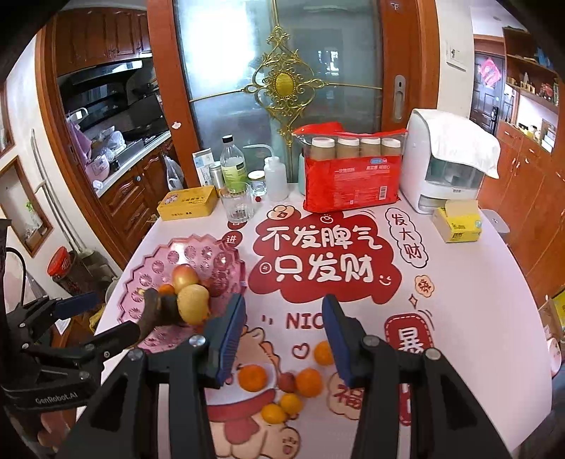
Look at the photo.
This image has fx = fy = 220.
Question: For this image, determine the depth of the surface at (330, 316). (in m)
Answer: 0.101

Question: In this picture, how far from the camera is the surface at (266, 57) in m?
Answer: 0.448

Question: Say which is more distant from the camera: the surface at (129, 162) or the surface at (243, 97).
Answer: surface at (129, 162)

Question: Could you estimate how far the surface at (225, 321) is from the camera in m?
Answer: 0.092

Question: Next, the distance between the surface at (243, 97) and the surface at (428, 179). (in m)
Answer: 0.584

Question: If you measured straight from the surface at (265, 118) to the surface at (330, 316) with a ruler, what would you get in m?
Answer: 0.662

